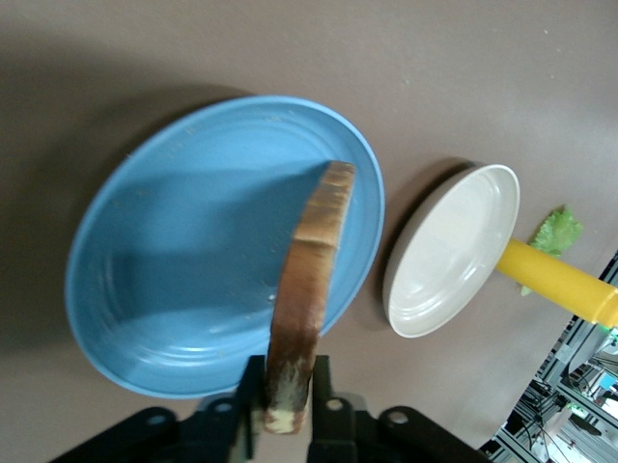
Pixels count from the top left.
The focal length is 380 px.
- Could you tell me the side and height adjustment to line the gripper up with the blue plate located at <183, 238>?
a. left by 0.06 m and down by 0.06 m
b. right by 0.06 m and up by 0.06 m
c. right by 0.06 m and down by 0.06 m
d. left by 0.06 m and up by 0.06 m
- d.
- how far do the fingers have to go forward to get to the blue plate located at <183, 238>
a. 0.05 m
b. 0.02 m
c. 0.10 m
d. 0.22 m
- a.
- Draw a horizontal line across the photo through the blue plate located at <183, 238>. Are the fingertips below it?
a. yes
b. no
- a.
